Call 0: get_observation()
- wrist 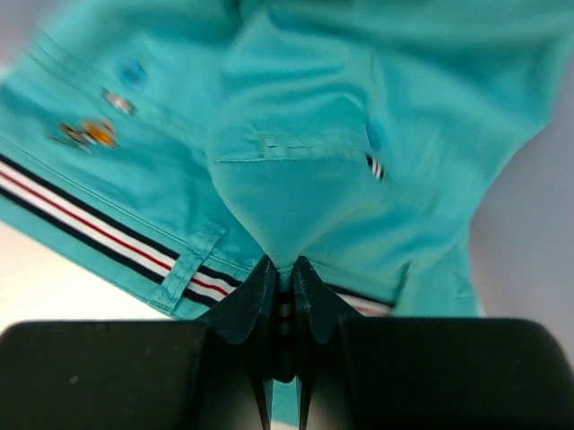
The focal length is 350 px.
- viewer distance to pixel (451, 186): 22.1cm
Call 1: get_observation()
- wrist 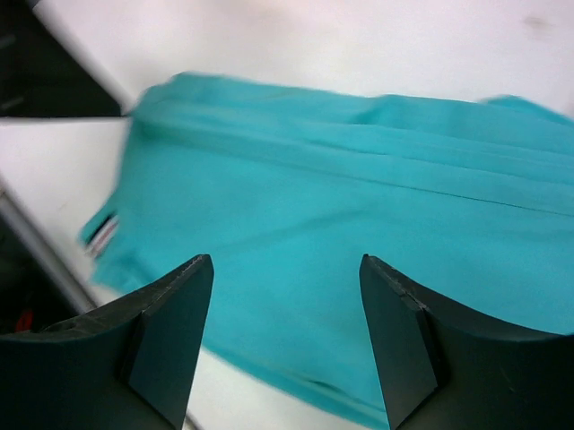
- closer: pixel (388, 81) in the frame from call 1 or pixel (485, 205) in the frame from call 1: pixel (485, 205) in the frame from call 1
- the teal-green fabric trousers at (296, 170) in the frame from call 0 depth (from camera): 19.4cm
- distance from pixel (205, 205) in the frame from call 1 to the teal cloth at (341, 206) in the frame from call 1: 11.8cm
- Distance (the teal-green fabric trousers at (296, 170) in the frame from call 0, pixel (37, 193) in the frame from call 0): 15.3cm
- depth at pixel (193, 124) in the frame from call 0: 22.1cm
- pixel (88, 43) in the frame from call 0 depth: 21.3cm
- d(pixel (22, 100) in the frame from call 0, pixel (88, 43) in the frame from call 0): 5.3cm
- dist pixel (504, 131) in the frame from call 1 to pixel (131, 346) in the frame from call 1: 26.8cm
